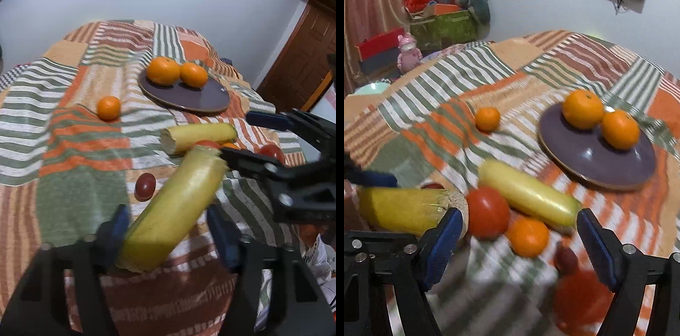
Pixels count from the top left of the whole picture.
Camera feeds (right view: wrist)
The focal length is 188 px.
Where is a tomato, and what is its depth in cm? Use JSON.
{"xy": [487, 212], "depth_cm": 14.2}
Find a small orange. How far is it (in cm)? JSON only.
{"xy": [528, 236], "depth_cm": 14.2}
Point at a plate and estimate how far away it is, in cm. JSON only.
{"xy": [600, 161], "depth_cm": 23.9}
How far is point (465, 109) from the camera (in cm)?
27.2
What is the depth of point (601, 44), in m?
0.451
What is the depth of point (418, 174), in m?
0.194
